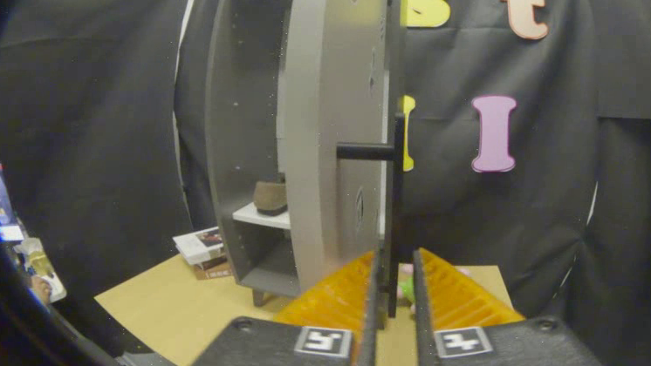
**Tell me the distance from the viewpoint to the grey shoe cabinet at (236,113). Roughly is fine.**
About 64 centimeters

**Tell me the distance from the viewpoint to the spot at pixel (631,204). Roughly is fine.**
About 56 centimeters

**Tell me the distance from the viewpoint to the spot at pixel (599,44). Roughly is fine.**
About 57 centimeters

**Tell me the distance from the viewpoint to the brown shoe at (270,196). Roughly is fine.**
About 63 centimeters

